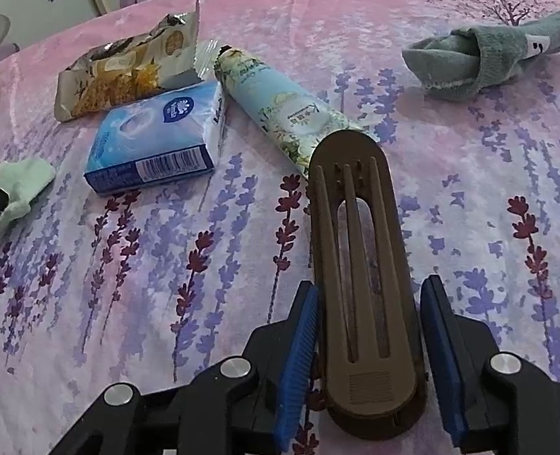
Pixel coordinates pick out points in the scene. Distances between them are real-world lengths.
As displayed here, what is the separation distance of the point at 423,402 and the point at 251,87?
16.1cm

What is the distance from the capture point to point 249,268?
5.99 inches

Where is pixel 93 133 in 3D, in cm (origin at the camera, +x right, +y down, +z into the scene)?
(-13.0, -5.9, 24.4)

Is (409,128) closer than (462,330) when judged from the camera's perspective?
No

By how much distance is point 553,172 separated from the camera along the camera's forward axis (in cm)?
13.7

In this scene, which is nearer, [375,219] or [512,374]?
[512,374]

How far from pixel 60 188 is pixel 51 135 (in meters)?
0.08

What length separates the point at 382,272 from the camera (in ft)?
0.38

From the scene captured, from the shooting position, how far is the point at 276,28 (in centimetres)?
26.3

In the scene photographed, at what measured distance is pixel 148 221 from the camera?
0.18 m

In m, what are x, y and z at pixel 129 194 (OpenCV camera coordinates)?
(-0.079, -0.015, 0.196)

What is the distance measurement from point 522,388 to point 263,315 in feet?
0.31

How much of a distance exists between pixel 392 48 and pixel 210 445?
0.736 feet

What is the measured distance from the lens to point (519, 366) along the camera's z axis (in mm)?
66

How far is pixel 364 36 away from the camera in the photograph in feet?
0.75

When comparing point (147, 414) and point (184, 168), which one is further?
point (184, 168)

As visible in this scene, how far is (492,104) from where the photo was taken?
0.547 feet

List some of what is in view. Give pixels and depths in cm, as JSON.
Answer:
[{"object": "flowered tube", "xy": [289, 110], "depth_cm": 17.9}, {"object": "rolled grey sock", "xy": [495, 52], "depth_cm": 15.0}]
